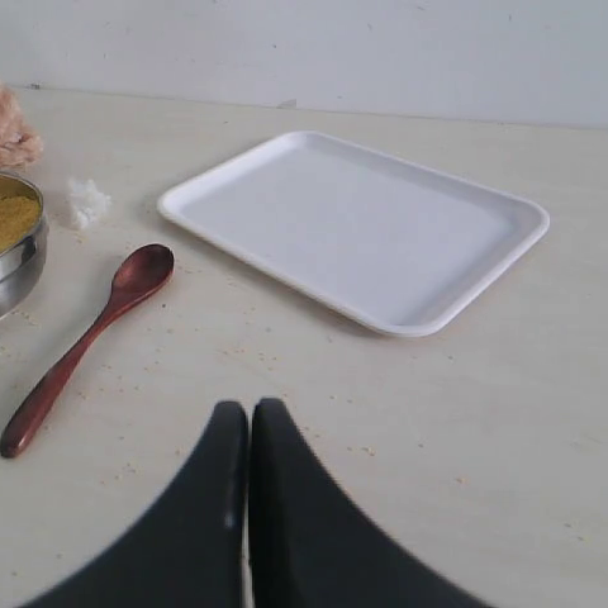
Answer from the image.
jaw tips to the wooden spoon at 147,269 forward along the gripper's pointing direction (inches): 12
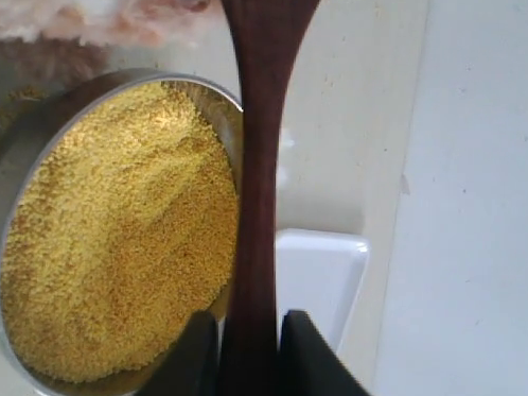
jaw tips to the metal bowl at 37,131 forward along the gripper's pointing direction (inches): 3
